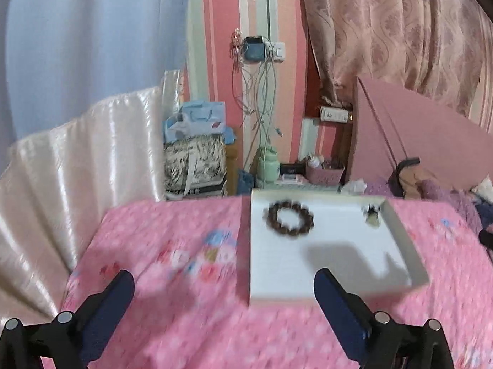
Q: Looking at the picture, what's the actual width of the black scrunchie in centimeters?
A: approximately 9.0cm
